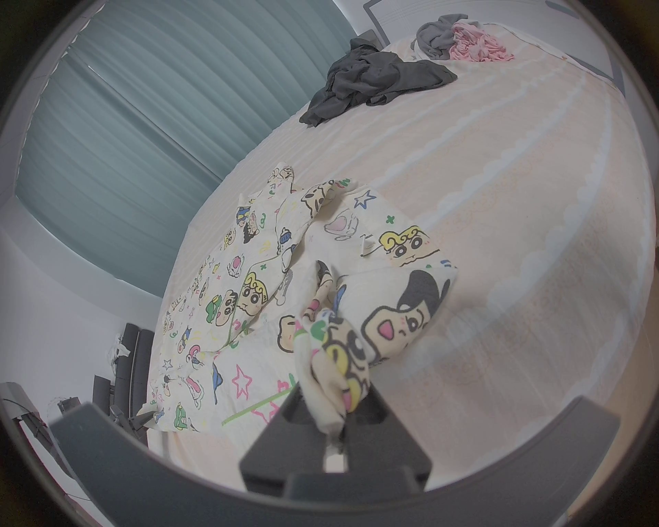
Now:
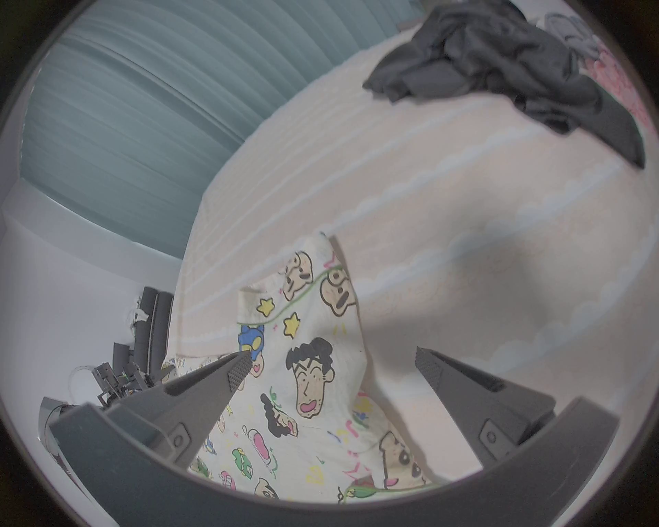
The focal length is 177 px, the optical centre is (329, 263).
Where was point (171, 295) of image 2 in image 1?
[152, 331]
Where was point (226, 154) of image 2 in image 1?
[206, 193]
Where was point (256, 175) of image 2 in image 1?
[238, 185]
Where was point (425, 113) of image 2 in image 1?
[327, 124]
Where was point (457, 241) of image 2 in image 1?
[326, 151]
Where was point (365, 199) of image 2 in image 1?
[296, 160]
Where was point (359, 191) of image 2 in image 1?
[293, 160]
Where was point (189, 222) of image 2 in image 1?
[171, 259]
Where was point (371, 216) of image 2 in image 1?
[297, 163]
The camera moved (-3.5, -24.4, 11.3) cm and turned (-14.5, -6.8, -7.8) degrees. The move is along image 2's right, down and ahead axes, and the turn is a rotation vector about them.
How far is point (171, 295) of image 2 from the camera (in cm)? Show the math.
Same point in image 1: (152, 331)
Lens distortion: too large to triangulate
Depth ≈ 155.8 cm
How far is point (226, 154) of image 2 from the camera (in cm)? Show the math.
Same point in image 1: (206, 193)
Lens distortion: too large to triangulate
Depth ≈ 107.2 cm
